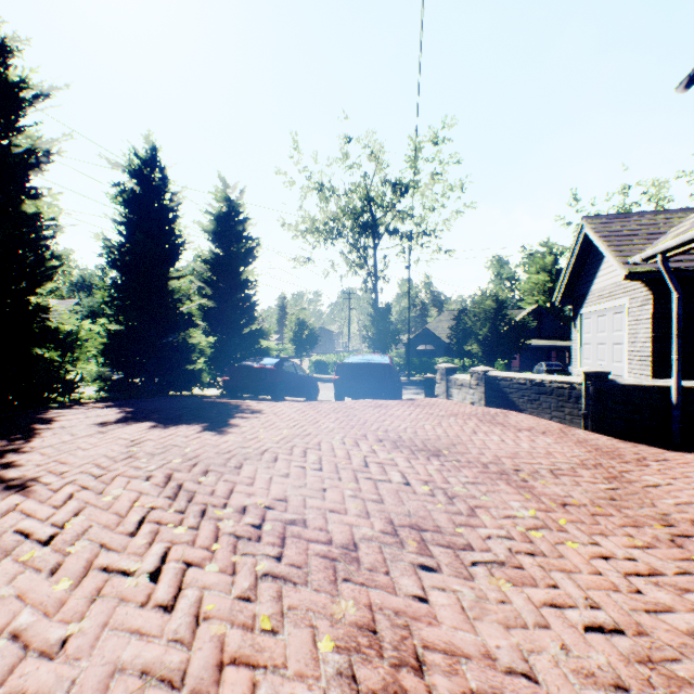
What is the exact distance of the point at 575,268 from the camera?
12.4 m

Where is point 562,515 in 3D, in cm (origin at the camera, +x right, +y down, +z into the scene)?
(205, 161, 331)

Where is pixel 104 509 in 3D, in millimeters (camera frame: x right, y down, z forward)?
(-2181, 1459, 3123)

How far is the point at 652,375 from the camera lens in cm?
846

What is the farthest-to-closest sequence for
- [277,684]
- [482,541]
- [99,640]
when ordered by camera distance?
[482,541] → [99,640] → [277,684]

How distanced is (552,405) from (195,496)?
662cm

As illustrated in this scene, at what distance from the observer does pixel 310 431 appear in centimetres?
583

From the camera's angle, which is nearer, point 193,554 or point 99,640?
point 99,640

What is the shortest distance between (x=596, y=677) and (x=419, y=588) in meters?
0.95

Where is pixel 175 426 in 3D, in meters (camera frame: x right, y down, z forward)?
(-3.05, 1.41, 6.15)

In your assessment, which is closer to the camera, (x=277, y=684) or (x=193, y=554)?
(x=277, y=684)

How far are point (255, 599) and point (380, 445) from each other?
311 cm

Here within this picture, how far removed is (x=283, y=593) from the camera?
2.20 meters

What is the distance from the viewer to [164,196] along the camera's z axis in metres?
14.4

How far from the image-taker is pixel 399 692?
5.34 ft

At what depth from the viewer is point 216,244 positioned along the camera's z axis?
766 inches

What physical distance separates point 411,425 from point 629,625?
13.7 feet

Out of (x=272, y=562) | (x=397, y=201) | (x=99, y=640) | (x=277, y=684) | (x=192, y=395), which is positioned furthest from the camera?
(x=397, y=201)

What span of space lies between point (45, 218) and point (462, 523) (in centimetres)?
1220

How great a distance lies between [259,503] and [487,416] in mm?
5158

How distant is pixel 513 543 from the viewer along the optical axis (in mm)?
2816

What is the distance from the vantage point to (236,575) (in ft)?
7.72

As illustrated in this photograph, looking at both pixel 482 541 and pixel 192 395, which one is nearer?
pixel 482 541
